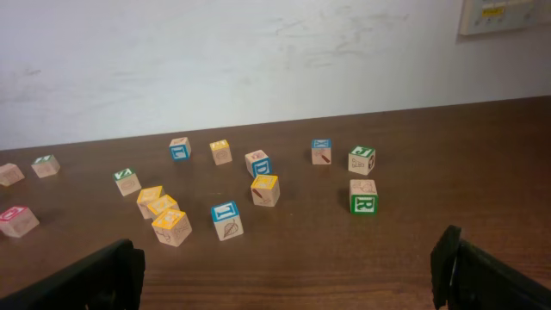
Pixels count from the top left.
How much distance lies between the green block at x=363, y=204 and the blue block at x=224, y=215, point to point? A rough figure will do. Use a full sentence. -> The estimated distance from the blue block at x=224, y=215 to the green block at x=363, y=204 is 17 cm.
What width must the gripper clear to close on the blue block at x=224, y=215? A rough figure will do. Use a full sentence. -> The real-world width of the blue block at x=224, y=215 is close to 3 cm.
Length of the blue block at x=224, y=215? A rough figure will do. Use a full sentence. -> Based on the photo, the length of the blue block at x=224, y=215 is estimated at 4 cm.
